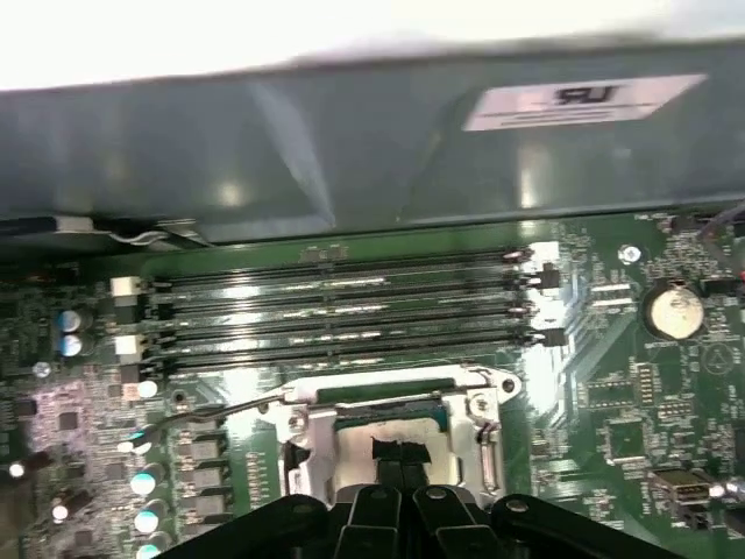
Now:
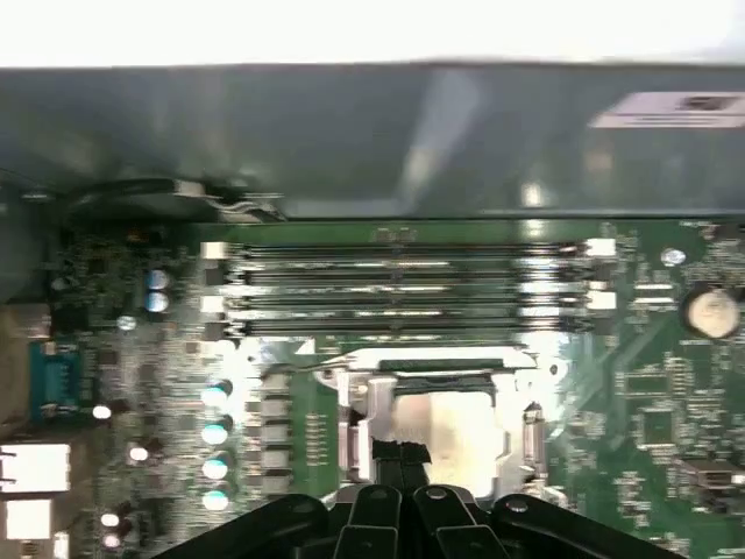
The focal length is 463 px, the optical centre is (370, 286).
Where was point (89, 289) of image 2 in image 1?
[2, 335]
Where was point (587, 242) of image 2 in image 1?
[530, 247]
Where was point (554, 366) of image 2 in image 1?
[509, 382]
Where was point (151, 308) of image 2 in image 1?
[66, 352]
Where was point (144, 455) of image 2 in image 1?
[65, 514]
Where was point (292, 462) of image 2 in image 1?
[232, 506]
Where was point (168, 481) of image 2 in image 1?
[100, 536]
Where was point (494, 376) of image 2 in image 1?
[444, 398]
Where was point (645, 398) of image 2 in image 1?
[611, 409]
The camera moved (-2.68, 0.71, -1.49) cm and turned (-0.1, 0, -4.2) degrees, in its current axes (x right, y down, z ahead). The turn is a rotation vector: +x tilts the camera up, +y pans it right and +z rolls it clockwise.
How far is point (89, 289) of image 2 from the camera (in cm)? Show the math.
In image 1: (2, 335)
Lens distortion: small
With the camera's turn undone = (2, 335) rotated by (0.1, 0, 4.2) degrees = (-1, 307)
Disparity in x = -1 − 89 = -90 px
Pixels from centre = -1 − 370 = -371 px
Depth = (focal length × move right − pixels from centre × move ahead) ÷ disparity = (463 × (-2.68) − (-371) × (-1.49)) ÷ (-90) = (-1240.84 − 552.79) ÷ (-90) = -1793.63 ÷ (-90) = 19.9 cm
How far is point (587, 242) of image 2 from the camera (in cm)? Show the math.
In image 1: (530, 247)
Lens distortion: small
With the camera's turn undone = (530, 247) rotated by (0.1, 0, 4.2) degrees = (532, 258)
Disparity in x = 532 − 587 = -55 px
Pixels from centre = 532 − 370 = 162 px
Depth = (focal length × move right − pixels from centre × move ahead) ÷ disparity = (463 × (-2.68) − 162 × (-1.49)) ÷ (-55) = (-1240.84 − (-241.38)) ÷ (-55) = -999.46 ÷ (-55) = 18.2 cm
